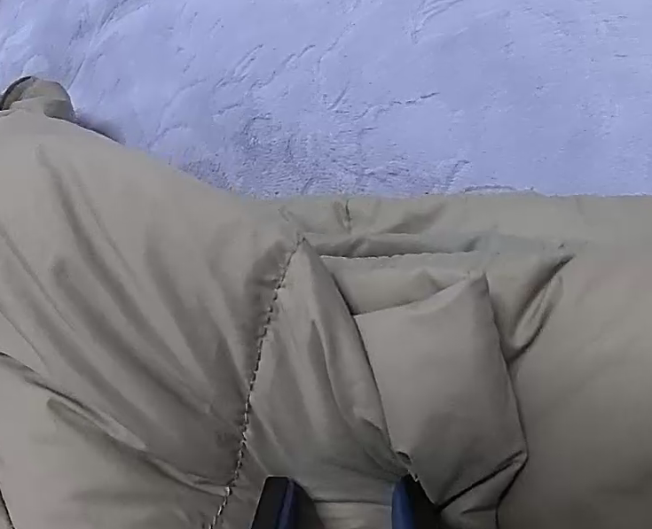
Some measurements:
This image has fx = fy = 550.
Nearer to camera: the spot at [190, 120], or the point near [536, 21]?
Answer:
the point near [536, 21]
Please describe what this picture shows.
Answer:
The picture shows a puffy, stitched beige fabric item, resembling a padded garment, spread on a pale lavender plush surface, with two dark gripper tips at the bottom edge.
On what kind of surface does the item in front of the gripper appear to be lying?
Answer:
A soft, plush fabric surface
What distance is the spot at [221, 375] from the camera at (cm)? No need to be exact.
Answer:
approx. 12 cm
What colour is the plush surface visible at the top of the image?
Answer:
The plush surface is a pale lavender-blue.
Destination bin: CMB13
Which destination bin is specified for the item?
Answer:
The specified destination bin is CMB13.
